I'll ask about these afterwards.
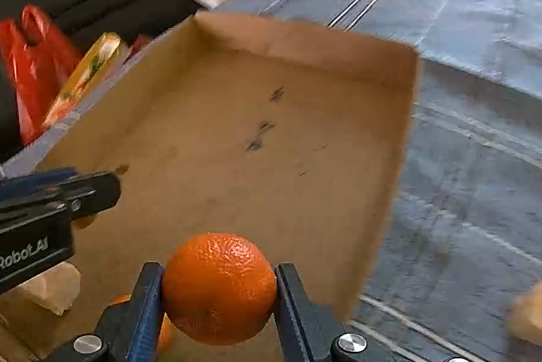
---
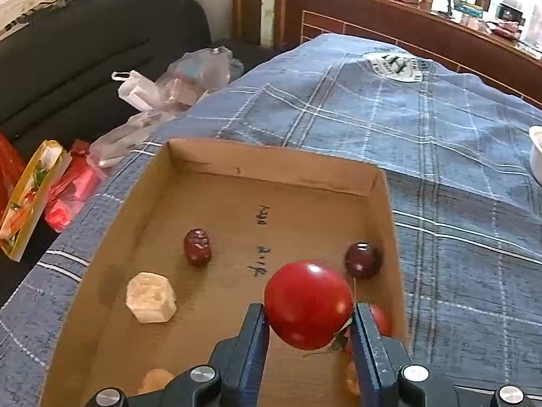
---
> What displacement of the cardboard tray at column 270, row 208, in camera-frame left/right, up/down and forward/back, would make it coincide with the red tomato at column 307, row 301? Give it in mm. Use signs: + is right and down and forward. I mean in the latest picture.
[33, 42, -173]
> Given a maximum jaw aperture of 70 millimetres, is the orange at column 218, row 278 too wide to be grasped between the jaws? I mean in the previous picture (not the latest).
nope
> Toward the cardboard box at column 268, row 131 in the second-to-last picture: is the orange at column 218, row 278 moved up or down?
up
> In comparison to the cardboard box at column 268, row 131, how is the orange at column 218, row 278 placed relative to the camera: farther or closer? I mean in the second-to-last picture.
closer
